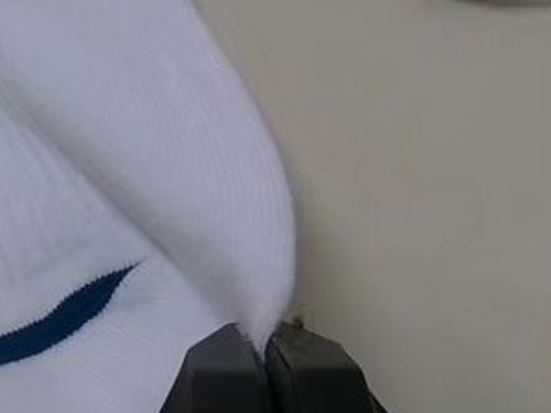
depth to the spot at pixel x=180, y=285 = 11.5 cm
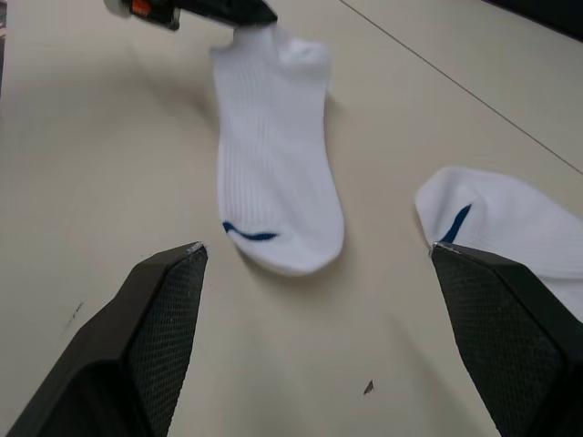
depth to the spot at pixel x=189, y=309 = 8.8 cm
